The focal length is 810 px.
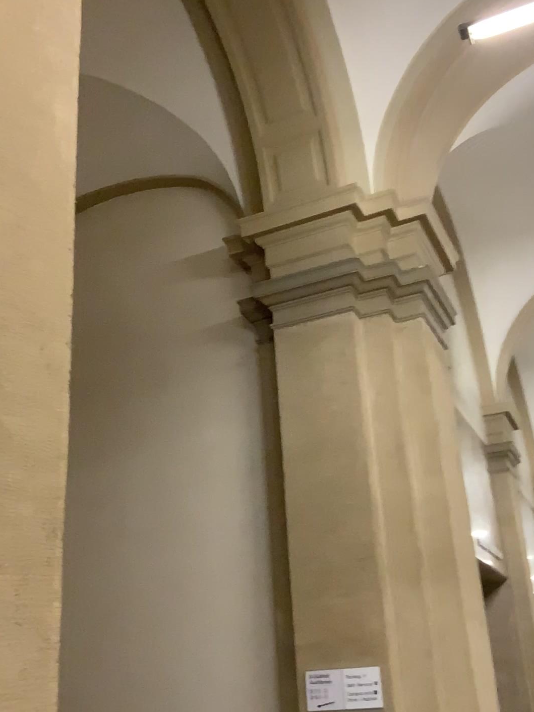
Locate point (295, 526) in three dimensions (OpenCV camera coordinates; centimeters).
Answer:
(17, 100, 473)

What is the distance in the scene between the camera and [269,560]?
4.90 m

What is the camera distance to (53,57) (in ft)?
6.00

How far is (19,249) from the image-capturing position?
155cm

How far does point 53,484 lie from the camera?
1478 millimetres

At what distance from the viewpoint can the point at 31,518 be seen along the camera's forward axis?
4.63 feet

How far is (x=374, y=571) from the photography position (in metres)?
4.52

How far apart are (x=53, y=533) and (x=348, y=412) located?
3.55 m

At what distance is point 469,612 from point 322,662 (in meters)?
0.89

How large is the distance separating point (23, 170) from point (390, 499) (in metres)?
3.51

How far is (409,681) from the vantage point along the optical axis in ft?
14.2

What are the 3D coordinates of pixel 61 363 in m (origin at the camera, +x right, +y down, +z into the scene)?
(-0.40, 0.02, 1.59)

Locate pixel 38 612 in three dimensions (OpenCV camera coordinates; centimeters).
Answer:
(-39, 44, 137)

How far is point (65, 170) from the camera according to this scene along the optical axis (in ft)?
5.72

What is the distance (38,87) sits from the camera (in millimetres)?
1755
